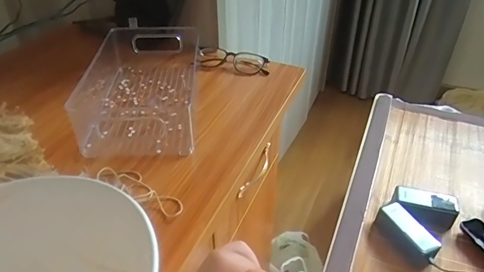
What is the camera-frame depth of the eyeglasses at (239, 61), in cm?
69.2
